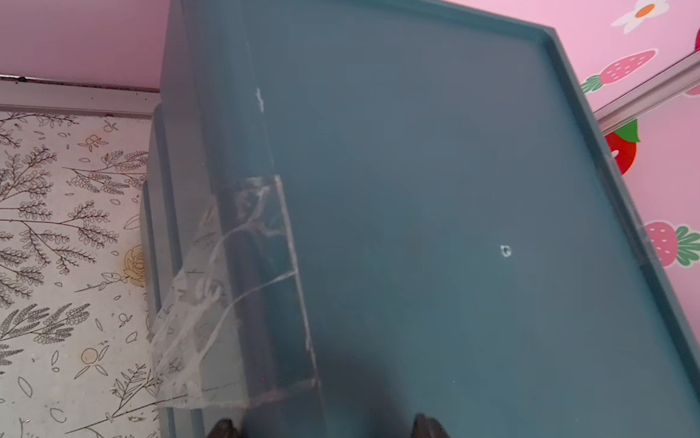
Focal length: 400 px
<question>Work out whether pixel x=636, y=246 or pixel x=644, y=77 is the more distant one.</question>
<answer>My answer is pixel x=644, y=77.</answer>
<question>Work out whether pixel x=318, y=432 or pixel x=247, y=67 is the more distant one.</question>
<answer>My answer is pixel x=247, y=67.</answer>
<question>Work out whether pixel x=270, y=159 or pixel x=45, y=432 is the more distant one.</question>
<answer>My answer is pixel x=45, y=432.</answer>
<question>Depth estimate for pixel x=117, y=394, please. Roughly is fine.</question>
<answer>It's 25 cm away.</answer>
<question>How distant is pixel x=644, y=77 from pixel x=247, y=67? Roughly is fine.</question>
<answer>Just about 70 cm.</answer>
